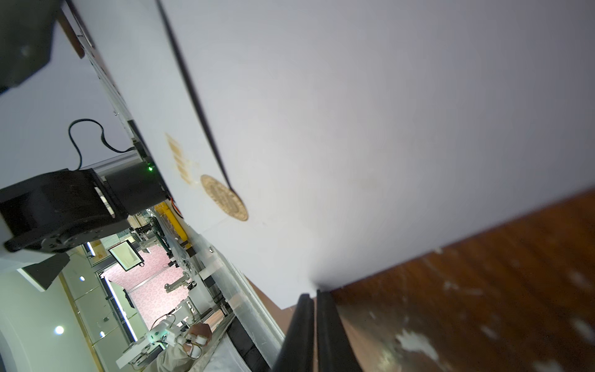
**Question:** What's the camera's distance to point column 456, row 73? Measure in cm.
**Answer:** Around 3.5 centimetres

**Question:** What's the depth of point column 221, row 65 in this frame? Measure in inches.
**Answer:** Around 2.7 inches

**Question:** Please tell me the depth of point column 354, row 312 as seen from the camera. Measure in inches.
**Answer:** Around 3.3 inches

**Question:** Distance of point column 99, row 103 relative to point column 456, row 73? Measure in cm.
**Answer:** Around 67.0 centimetres

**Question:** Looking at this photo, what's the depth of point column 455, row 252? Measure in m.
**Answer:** Around 0.047 metres

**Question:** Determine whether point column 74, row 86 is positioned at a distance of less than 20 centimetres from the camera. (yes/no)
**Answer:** No

